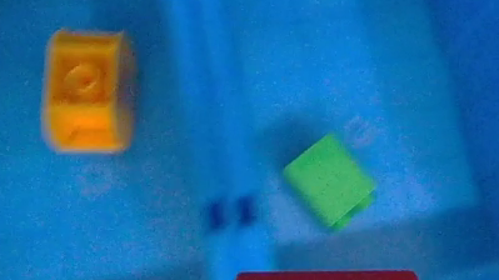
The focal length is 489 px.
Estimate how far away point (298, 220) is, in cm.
27.8
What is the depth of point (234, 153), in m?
0.172
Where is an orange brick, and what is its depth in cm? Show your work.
Position in the image: (87, 91)
Endpoints: (86, 153), (89, 33)
Size in pixels = √((89 − 86)² + (153 − 33)²) = 120 px
Actual size ≈ 6.0 cm
Depth = focal length × actual size ÷ size in pixels = 489 × 6.0 ÷ 120 = 24.4 cm
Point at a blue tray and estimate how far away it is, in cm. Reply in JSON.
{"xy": [184, 71], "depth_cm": 17.4}
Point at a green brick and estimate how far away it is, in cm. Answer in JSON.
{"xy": [329, 181], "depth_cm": 25.1}
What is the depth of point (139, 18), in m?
0.287
